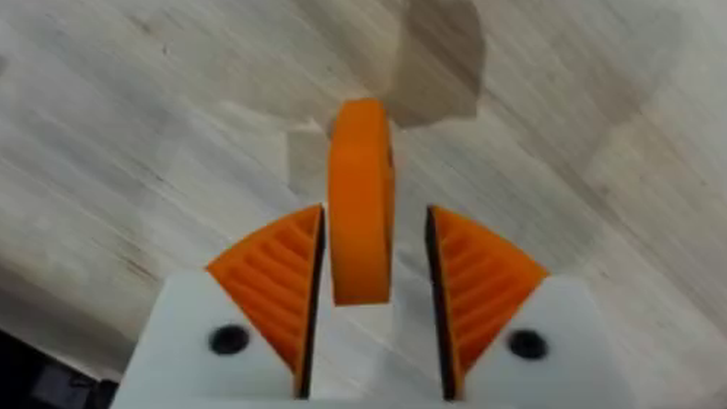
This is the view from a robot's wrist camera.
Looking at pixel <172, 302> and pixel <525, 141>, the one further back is pixel <525, 141>.
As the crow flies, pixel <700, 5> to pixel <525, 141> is 84 mm.
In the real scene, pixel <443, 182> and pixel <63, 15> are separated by 182 mm, point to point.
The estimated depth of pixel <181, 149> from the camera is 256 mm.
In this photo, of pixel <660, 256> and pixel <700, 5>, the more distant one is pixel <660, 256>.
